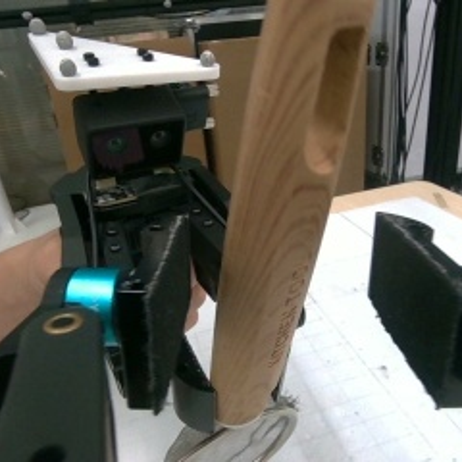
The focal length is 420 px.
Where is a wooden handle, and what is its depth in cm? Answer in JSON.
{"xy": [308, 70], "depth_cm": 7.3}
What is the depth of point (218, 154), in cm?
185.0
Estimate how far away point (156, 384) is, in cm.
7.7
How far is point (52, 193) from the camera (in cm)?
19.2
